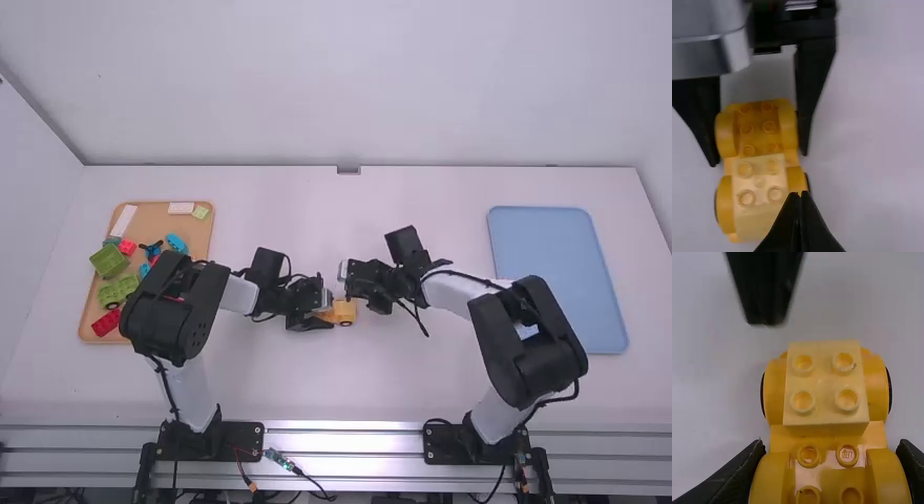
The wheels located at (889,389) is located 1.6 inches from the end effector's fingertips.
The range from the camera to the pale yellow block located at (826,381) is 3.2 inches.
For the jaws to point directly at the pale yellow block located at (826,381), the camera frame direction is up.
